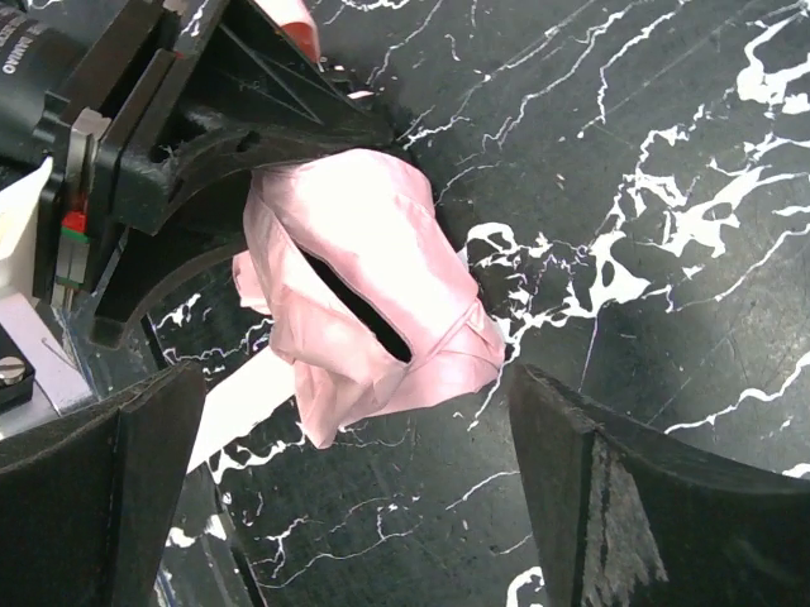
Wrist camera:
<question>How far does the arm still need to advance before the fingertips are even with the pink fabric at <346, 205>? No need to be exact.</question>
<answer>Something like 7cm.</answer>
